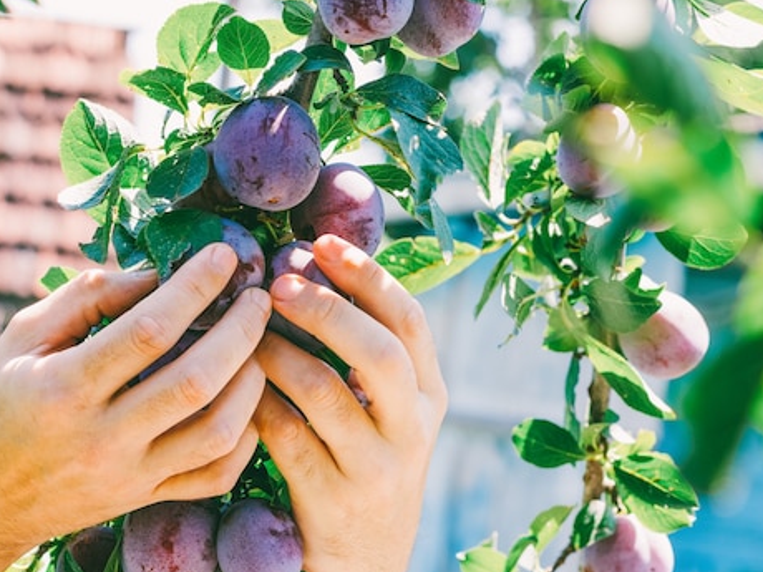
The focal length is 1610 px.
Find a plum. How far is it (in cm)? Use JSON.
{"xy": [267, 153], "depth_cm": 63.6}
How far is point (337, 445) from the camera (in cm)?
71.7
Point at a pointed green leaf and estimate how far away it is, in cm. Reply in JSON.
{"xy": [425, 262], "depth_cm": 81.8}
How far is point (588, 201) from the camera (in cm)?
72.3
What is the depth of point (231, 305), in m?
0.667
